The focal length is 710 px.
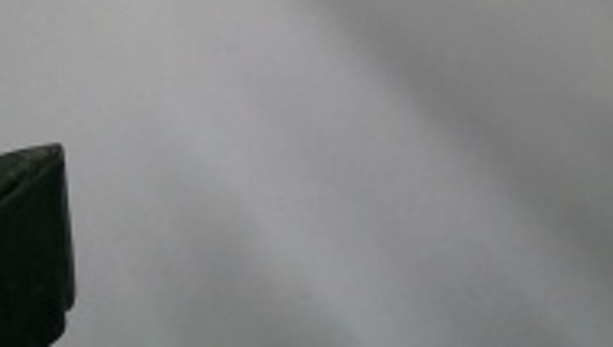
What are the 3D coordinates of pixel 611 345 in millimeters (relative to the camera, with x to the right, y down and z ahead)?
(56, 31, 129)

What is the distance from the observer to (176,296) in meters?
0.139

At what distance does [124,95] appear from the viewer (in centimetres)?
16.1

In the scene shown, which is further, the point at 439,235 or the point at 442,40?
the point at 442,40

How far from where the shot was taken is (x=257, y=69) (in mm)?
161

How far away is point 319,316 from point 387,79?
0.181ft

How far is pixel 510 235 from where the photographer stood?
0.139 m

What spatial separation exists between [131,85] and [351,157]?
5.4cm

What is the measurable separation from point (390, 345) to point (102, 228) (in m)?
0.062

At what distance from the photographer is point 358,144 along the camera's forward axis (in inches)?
5.94

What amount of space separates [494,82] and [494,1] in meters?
0.024

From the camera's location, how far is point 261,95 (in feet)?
0.519

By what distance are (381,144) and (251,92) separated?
0.032 meters

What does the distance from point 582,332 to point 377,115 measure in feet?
0.196

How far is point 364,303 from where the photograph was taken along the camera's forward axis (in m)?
0.136

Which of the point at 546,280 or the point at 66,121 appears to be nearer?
the point at 546,280

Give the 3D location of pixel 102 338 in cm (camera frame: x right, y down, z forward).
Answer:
(-3.8, 3.1, 13.7)

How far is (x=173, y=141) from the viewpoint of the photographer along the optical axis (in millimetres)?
155

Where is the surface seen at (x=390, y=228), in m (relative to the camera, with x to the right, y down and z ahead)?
(0.017, 0.011, 0.142)

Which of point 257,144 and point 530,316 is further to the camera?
point 257,144

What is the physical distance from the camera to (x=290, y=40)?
0.165 metres
